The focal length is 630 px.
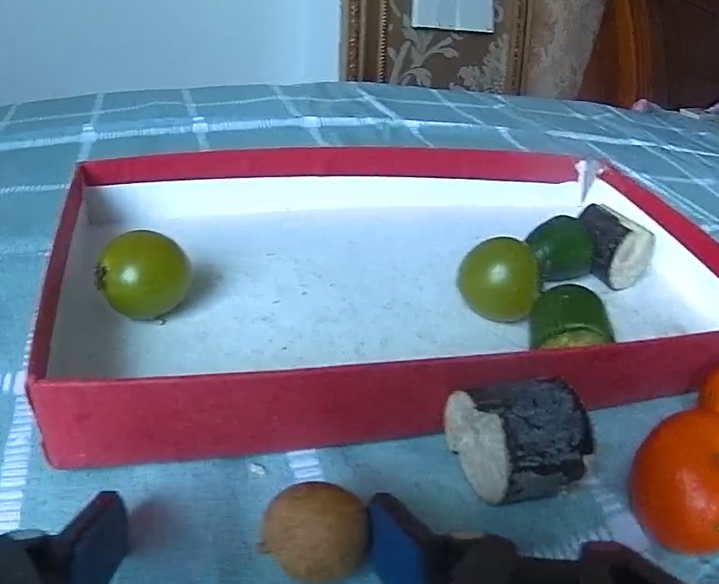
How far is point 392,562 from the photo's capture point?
12.0 cm

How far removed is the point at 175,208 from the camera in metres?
0.32

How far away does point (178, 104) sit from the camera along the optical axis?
56.1 centimetres

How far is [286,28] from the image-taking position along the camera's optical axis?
88.9 centimetres

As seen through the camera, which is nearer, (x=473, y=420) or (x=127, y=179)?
(x=473, y=420)

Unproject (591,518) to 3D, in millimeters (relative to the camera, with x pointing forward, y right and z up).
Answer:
(174, 73, -66)

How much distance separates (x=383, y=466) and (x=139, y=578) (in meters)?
0.08

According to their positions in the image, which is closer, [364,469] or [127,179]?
[364,469]

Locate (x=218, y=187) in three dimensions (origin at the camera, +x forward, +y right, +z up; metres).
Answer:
(0.322, -0.073, 0.055)

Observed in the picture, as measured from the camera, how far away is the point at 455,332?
0.25m

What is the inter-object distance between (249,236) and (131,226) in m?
0.06

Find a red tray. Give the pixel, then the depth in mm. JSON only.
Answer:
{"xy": [234, 419], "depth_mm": 169}

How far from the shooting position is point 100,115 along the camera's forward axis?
0.52 meters

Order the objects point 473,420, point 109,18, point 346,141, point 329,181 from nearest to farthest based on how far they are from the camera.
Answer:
point 473,420 → point 329,181 → point 346,141 → point 109,18

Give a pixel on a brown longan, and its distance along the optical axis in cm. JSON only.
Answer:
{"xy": [314, 531], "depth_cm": 13.9}

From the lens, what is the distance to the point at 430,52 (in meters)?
0.96

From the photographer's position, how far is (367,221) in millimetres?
334

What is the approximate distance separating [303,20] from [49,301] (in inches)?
32.22

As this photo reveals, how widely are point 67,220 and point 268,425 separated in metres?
0.14
